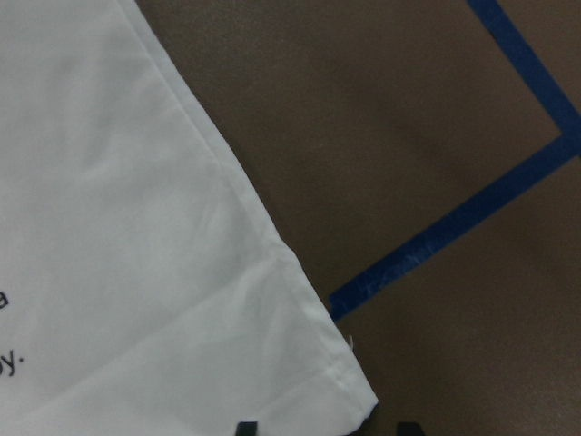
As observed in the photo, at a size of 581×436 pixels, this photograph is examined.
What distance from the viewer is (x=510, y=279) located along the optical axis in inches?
6.43

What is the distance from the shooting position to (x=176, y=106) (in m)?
0.170

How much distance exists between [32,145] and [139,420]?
117 mm

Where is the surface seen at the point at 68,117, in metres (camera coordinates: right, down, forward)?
(-0.091, -0.040, 0.171)

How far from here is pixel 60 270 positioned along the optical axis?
16.7 cm

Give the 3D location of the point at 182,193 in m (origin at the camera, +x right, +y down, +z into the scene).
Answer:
(-0.044, -0.009, 0.167)

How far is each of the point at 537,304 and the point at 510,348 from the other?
20mm

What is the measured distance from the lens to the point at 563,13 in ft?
0.555

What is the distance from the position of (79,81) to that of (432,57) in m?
0.145

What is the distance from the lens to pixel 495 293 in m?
0.163

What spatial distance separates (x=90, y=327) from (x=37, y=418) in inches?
1.59

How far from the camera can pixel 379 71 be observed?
0.557ft

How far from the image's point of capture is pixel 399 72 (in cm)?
16.9

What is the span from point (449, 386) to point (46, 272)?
6.45 inches

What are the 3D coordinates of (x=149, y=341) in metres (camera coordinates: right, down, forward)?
(-0.055, 0.048, 0.163)

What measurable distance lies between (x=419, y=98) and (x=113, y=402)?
6.67 inches

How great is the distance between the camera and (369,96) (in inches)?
6.66

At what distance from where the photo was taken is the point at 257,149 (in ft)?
0.554
